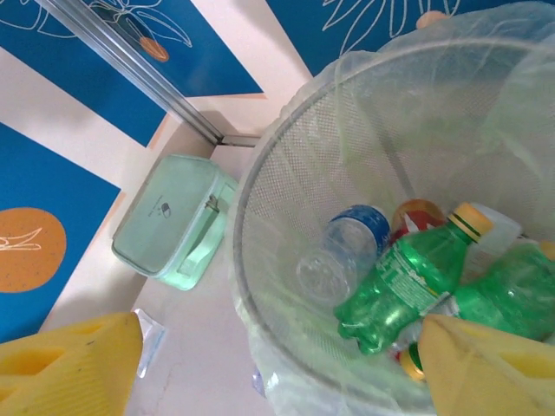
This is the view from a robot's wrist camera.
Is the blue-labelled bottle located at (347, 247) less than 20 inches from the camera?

yes

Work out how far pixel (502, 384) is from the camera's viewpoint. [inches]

Pixel (502, 384) sits about 2.4 inches away.

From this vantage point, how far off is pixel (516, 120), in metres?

Somewhere near 0.251 metres.

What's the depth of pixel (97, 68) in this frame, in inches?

Looks like 26.0 inches.

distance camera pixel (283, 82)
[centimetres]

Depth: 56.7 centimetres.

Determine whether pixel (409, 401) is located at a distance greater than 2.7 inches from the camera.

yes

